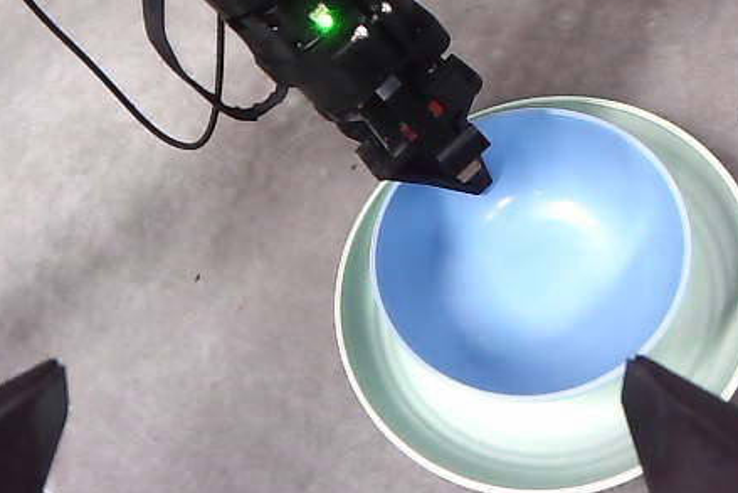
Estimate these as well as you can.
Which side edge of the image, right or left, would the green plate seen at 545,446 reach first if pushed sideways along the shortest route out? Right
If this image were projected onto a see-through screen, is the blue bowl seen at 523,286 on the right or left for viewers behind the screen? Left
